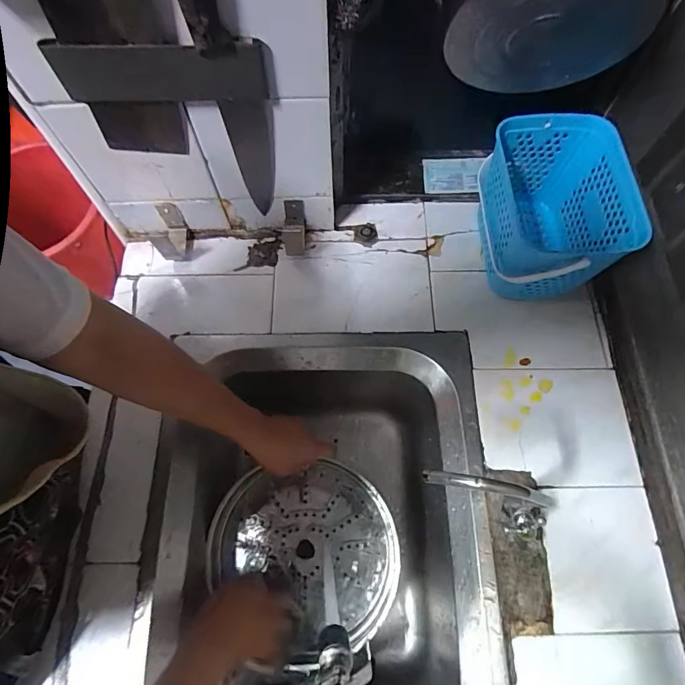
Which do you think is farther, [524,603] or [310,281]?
[310,281]

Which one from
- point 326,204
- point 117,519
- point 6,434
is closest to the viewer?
point 6,434

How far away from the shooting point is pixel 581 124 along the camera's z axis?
544 millimetres

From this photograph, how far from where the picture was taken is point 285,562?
583 mm

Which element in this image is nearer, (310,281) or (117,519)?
(117,519)

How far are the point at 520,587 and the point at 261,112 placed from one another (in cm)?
58.4

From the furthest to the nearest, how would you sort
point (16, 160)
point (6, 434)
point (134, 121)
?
1. point (16, 160)
2. point (134, 121)
3. point (6, 434)

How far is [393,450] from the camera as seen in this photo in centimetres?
74.1

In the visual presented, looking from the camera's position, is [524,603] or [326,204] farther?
[326,204]

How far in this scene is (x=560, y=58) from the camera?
0.448 m

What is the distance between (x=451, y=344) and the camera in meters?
0.589

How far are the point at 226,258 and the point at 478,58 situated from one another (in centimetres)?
40.0

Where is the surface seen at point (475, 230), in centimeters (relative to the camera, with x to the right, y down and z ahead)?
(19.8, -16.6, 64.7)

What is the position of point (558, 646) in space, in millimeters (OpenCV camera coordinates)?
(229, 323, 465)

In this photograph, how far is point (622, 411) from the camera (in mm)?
557

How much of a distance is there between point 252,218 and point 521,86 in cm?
37.6

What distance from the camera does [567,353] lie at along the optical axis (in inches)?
22.96

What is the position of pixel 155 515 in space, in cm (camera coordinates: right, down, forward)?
(-21.8, 20.1, 50.7)

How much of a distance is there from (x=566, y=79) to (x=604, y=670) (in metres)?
0.634

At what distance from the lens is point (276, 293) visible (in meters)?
0.615

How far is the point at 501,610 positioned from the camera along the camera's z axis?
1.538ft

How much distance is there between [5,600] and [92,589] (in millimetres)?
195

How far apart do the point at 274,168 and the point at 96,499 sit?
453mm
